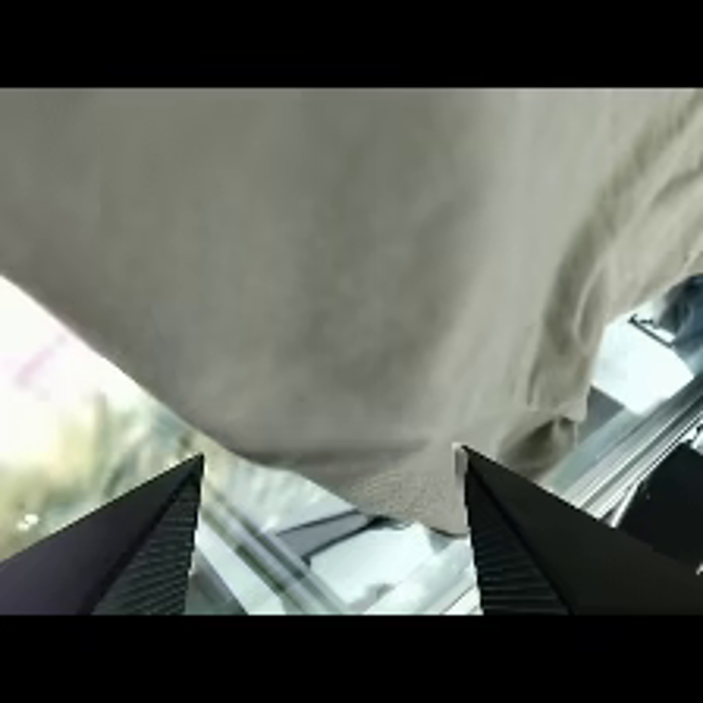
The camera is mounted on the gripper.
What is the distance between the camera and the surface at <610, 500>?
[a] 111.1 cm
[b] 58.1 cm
b
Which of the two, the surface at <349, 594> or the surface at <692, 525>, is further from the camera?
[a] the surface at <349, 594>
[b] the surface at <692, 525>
b
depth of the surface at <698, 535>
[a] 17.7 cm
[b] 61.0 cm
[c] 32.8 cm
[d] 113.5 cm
b
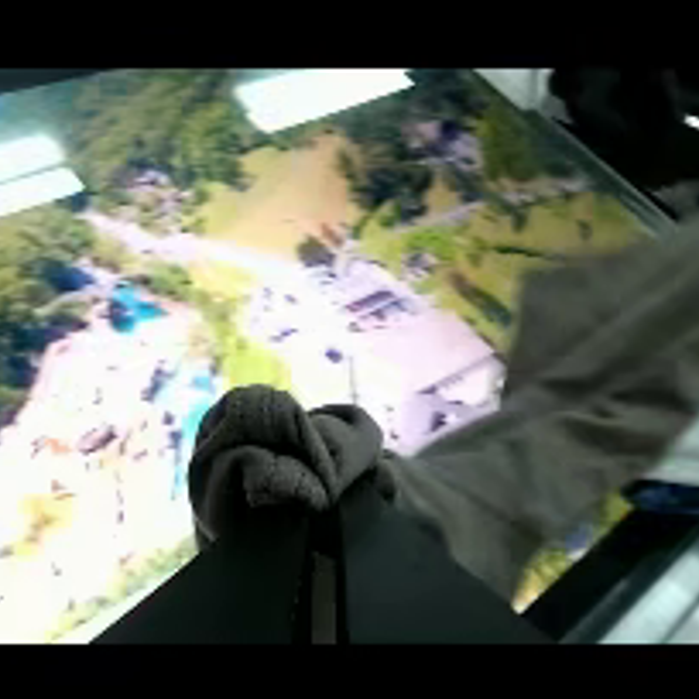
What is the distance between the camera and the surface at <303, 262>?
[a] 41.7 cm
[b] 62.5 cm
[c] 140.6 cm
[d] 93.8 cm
d
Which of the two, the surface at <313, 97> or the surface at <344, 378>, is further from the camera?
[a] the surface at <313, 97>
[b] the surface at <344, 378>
a
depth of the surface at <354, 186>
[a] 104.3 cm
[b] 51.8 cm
a
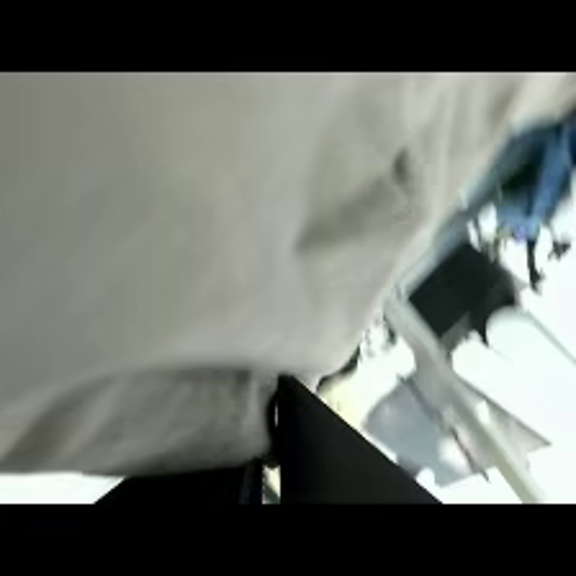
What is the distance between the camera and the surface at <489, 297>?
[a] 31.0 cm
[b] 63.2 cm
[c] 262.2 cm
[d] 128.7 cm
b
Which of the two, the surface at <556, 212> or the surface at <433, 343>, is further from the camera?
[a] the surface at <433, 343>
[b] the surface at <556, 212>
b
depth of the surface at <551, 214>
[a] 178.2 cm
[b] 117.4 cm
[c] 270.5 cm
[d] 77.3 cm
d
